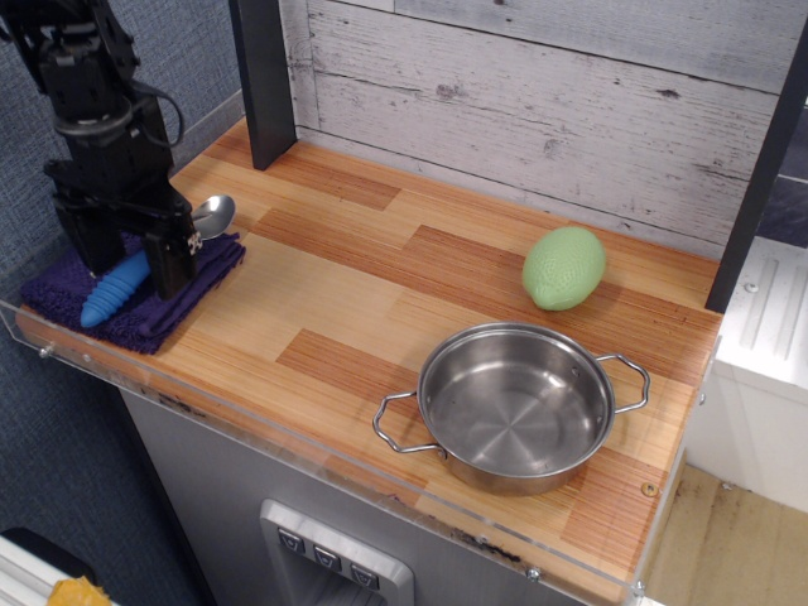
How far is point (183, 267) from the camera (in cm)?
45.1
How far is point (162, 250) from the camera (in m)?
0.417
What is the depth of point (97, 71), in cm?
37.0
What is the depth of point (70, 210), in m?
0.438
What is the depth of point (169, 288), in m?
0.439
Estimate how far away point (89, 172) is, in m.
0.409
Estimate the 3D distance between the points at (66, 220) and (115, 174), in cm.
6.2
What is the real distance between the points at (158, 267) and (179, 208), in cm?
4.1
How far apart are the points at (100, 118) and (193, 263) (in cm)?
10.0
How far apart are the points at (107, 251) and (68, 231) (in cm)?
2.9
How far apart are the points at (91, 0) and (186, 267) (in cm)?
15.8
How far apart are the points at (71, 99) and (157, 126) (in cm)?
5.2
